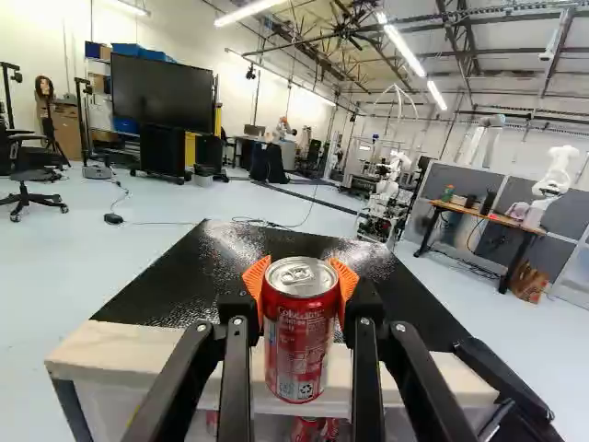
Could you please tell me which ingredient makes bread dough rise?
Yeast
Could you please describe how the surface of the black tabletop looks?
It is dark and glossy, with a speckled pattern of shiny reflections.
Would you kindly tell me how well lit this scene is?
Brightly lit
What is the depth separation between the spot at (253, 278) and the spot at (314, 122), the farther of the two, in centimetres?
The spot at (314, 122) is farther by 737.4 cm.
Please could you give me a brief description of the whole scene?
A two-fingered gripper is holding up a drink can in front of a table in a large, open workshop or lab. Around the room are a big dark screen, an office chair, desks and robotic equipment, beneath a high ceiling with exposed beams.
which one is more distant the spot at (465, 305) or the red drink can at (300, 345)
Looks like the spot at (465, 305).
